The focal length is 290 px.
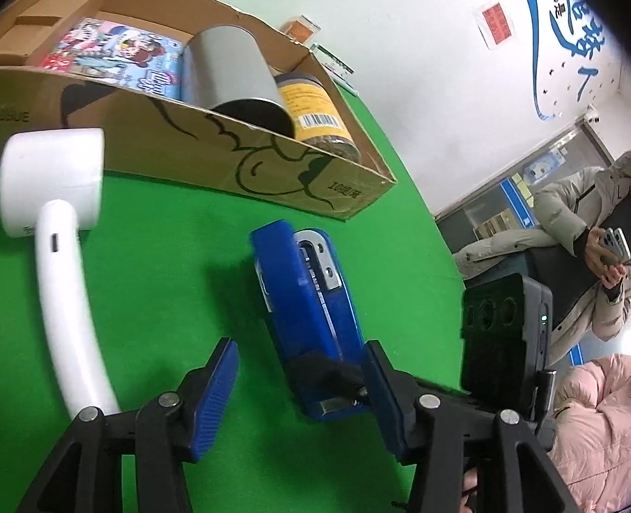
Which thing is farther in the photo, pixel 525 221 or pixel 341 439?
pixel 525 221

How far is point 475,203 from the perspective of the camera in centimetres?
218.0

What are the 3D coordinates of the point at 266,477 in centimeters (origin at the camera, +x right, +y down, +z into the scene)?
(-2.6, 12.4, 12.3)

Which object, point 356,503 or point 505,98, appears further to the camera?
point 505,98

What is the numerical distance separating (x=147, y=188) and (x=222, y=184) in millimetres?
57

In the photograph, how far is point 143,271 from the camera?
13.7 cm

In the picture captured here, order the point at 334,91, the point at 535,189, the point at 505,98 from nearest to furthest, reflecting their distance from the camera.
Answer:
1. the point at 334,91
2. the point at 505,98
3. the point at 535,189

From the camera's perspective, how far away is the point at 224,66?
0.17 m

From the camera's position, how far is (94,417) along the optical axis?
0.06 meters

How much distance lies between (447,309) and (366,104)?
1021mm

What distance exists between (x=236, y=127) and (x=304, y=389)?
159 millimetres

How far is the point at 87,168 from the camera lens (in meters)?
0.10

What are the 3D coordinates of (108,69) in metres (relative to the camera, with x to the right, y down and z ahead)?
(-0.150, -0.143, 0.135)

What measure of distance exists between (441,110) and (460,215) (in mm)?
1290

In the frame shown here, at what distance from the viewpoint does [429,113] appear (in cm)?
125.1

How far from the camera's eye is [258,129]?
0.535 feet

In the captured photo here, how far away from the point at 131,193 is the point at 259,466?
184 millimetres

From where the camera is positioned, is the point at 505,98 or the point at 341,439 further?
the point at 505,98

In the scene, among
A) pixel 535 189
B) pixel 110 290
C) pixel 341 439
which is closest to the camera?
pixel 110 290

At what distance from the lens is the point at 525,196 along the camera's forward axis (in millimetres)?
1841

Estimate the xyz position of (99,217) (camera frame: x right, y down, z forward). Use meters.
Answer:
(-0.126, -0.024, 0.132)

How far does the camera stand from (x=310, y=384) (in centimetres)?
14.2

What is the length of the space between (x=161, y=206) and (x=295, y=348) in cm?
12.3
